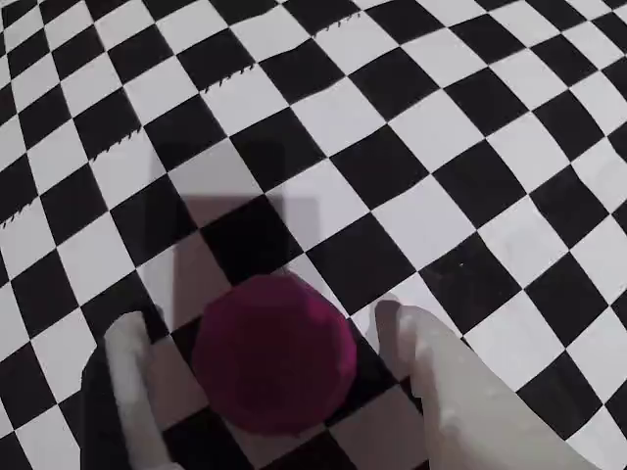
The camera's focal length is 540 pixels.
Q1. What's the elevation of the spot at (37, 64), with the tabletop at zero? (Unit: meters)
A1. 0.000 metres.

